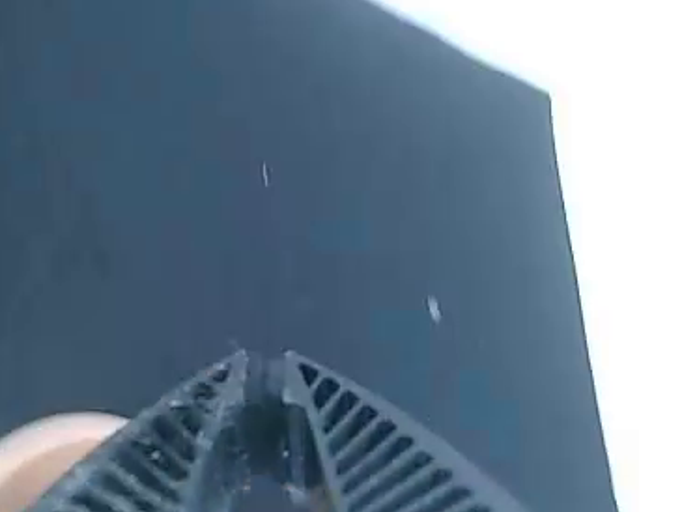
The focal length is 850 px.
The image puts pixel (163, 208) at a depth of 36 cm.
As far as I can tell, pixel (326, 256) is 41 cm from the camera.
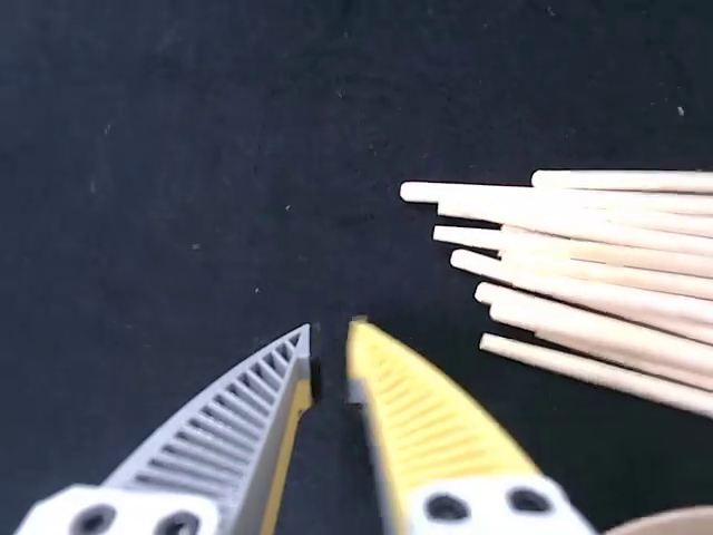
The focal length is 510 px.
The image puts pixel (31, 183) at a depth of 17 cm.
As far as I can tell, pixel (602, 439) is 14 cm from the camera.
